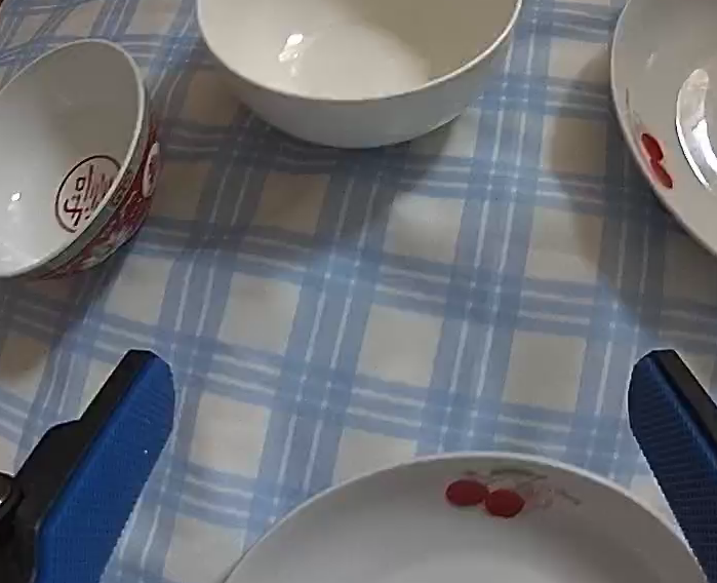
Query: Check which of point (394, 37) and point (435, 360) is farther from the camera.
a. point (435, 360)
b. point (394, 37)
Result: b. point (394, 37)
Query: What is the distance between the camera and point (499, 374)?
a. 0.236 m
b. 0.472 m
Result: a. 0.236 m
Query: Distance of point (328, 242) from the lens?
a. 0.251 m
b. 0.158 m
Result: a. 0.251 m
